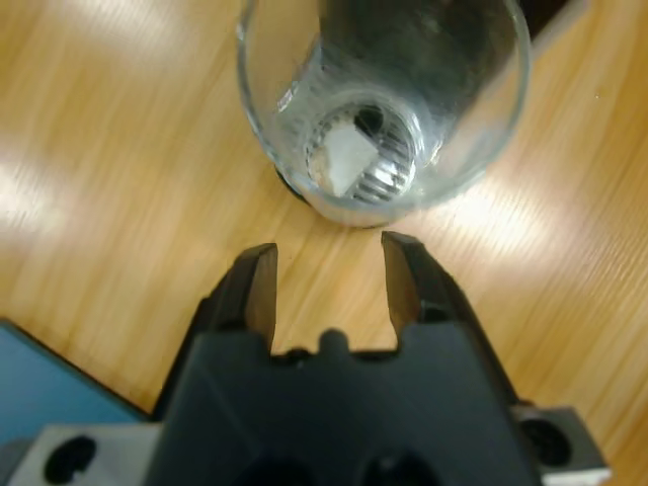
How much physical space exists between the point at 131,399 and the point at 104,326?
49mm

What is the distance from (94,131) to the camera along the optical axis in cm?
18.2

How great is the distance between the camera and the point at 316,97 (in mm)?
155

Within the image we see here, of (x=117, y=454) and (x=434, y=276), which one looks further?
(x=434, y=276)

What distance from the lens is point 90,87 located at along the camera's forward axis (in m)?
0.18

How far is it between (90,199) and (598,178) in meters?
0.31

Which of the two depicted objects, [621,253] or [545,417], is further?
[621,253]

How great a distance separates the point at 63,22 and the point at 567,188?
32.9 cm

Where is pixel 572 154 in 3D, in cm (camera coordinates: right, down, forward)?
(14.6, -6.5, 18.0)

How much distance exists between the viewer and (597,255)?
0.18 metres

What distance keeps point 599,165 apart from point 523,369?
0.13 meters

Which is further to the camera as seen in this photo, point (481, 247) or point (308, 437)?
point (481, 247)

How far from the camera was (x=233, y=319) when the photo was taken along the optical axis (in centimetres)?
7.1

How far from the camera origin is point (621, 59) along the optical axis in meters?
0.18

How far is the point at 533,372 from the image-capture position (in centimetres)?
18.7

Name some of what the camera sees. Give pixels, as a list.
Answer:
- clear glass (384,100)

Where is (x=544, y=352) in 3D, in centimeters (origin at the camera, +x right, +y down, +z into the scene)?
(13.3, 5.6, 18.6)

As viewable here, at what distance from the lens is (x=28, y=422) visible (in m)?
0.19
